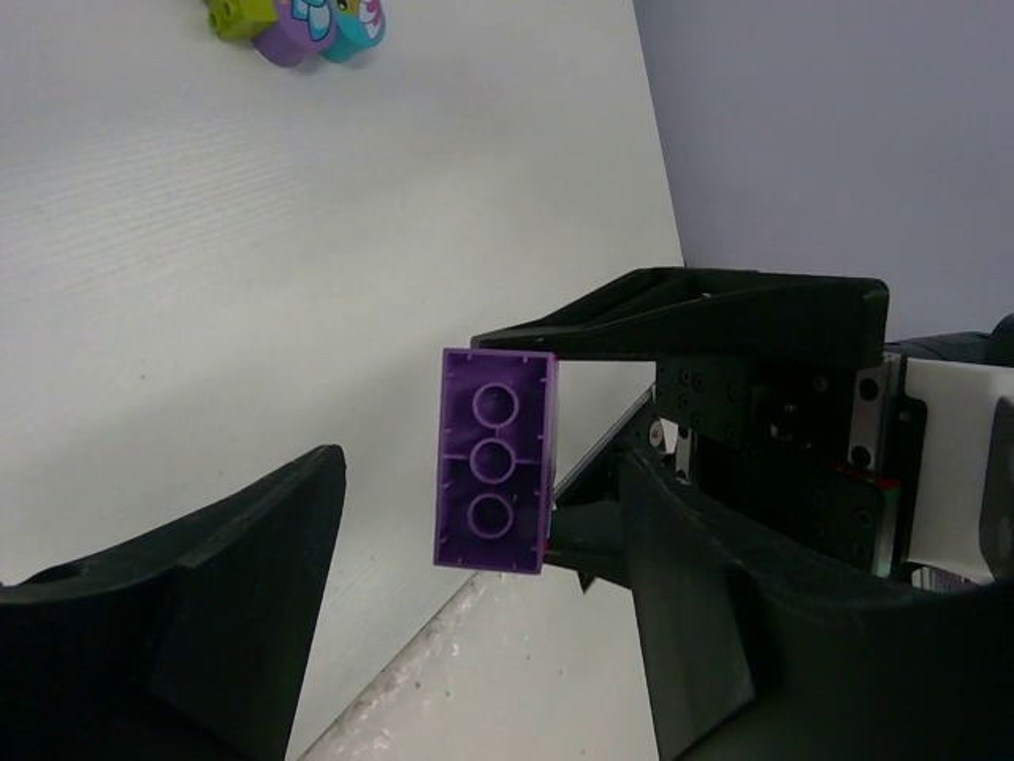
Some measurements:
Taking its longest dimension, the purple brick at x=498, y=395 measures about 6.2 cm.
